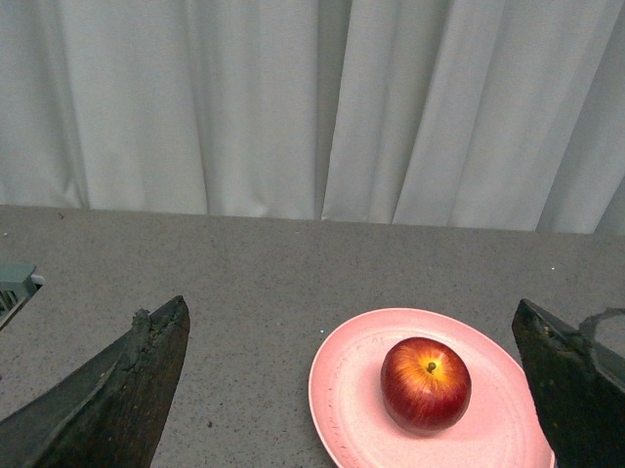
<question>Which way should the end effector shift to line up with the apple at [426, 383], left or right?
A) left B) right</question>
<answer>B) right</answer>
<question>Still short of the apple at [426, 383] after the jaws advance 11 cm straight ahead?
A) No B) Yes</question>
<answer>B) Yes</answer>
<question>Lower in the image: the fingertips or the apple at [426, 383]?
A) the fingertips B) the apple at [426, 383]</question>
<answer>B) the apple at [426, 383]</answer>
